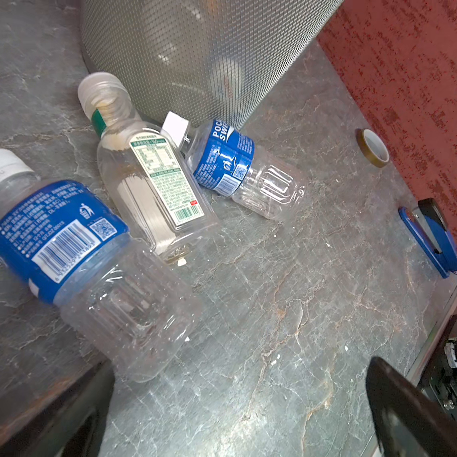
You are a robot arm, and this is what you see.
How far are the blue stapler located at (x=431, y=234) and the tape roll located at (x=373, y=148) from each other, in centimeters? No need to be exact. They're about 21 cm apart.
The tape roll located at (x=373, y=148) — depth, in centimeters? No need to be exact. The camera is 58 cm from the tape roll located at (x=373, y=148).
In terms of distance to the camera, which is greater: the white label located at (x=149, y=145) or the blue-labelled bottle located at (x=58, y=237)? Probably the white label.
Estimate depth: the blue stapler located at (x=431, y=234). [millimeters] Somewhere near 503 mm.
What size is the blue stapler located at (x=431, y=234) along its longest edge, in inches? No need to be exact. About 5 in.
